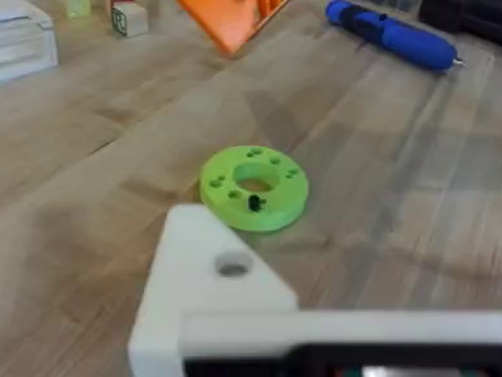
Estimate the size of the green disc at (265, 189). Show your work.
Actual span ≈ 8.6 cm
Edge pixels: (200, 189), (307, 189)
Span in the image = 307 − 200 = 107 px
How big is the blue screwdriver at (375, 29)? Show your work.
Actual span ≈ 21.5 cm
Edge pixels: (326, 11), (463, 63)
Span in the image = √((463 − 326)² + (63 − 11)²) = 147 px
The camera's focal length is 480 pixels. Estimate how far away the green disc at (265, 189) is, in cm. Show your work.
Depth = focal length × actual span ÷ span in the image = 480 × 8.6 ÷ 107 = 38.6 cm
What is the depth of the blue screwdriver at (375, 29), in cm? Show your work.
Depth = focal length × actual span ÷ span in the image = 480 × 21.5 ÷ 147 = 70.2 cm
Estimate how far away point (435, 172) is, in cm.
47.4
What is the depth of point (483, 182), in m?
0.47
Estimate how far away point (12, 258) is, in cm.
31.1
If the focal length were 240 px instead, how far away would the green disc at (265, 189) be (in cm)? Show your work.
Depth = focal length × actual span ÷ span in the image = 240 × 8.6 ÷ 107 = 19.3 cm
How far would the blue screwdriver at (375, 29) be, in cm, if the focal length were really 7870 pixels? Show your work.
Depth = focal length × actual span ÷ span in the image = 7870 × 21.5 ÷ 147 = 1151.1 cm
